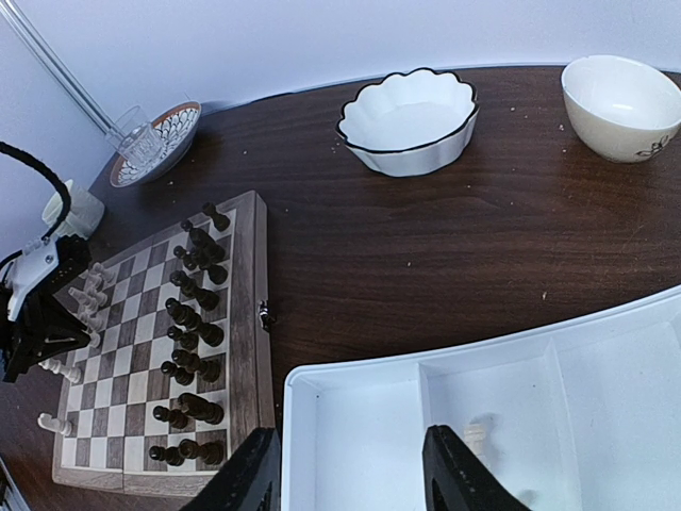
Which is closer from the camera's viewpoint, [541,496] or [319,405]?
[541,496]

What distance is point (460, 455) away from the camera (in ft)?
0.24

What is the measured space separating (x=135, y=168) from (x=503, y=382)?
25.38 inches

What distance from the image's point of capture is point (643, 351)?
0.568 ft

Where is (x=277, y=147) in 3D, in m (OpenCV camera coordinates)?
(-0.087, -0.134, 0.444)

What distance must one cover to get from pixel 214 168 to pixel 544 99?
0.43 m

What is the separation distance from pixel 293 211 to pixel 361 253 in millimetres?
99

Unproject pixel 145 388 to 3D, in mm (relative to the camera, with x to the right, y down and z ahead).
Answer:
(-177, 120, 271)

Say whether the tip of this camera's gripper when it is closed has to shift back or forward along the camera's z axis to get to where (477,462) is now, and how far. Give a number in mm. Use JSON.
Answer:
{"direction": "back", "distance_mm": 23}

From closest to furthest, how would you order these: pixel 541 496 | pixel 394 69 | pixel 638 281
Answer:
pixel 541 496
pixel 638 281
pixel 394 69

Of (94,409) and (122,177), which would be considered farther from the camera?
(122,177)

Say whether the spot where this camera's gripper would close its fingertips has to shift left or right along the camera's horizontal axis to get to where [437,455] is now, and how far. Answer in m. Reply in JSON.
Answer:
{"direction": "right", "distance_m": 0.022}

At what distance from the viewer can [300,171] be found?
15.55 inches

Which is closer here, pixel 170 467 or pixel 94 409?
pixel 170 467

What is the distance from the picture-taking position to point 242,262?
0.31 m

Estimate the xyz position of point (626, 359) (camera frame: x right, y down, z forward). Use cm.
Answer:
(18.0, 6.8, 17.6)

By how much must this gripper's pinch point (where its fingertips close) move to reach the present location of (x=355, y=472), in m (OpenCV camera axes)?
(0.005, 0.086, 0.111)

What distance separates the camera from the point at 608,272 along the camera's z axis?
0.21 metres

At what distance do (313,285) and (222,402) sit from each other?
0.12 meters

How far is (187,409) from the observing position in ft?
0.68

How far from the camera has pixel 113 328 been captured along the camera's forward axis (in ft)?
1.08

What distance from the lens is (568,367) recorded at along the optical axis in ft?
0.62

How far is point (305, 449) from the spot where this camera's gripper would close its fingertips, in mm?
138

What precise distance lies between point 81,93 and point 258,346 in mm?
821

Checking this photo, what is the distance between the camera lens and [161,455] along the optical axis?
20.6cm

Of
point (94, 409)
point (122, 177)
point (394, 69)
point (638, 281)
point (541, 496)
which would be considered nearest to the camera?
point (541, 496)

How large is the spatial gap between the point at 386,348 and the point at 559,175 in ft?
0.69
